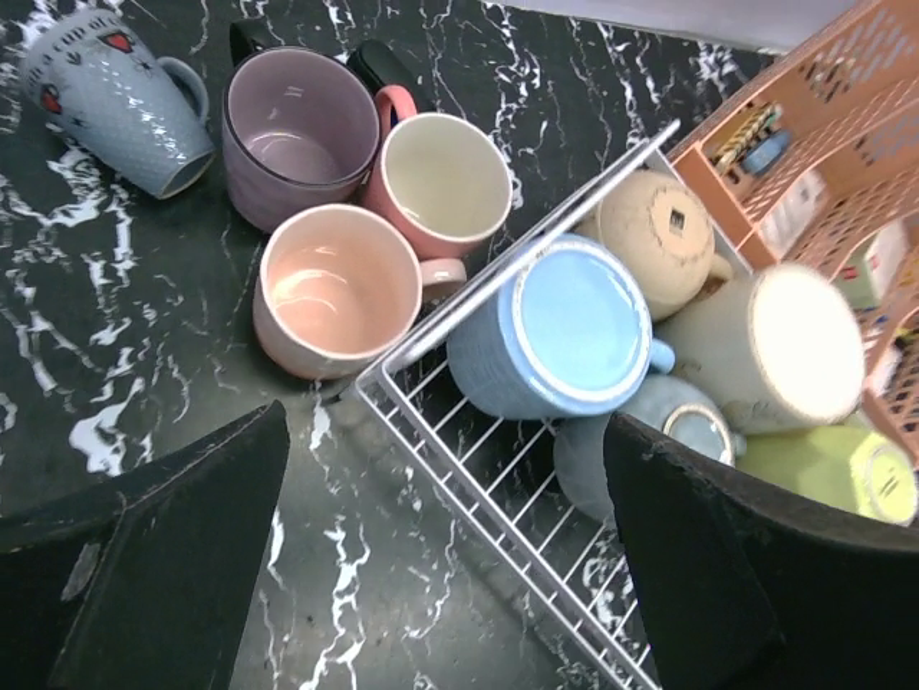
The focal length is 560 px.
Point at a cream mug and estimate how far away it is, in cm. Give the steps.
Position in the image: (649, 222)
Opposite edges: (615, 189), (700, 288)
Span in pixels = √((700 − 615)² + (288 − 189)²) = 130 px
True span ≈ 8.2 cm
Depth = focal length × true span / span in pixels = 560 × 8.2 / 130 = 35.3 cm
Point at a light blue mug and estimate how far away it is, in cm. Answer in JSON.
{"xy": [560, 344], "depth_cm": 29.6}
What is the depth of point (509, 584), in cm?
39.4
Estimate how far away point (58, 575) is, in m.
0.063
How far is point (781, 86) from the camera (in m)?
0.587
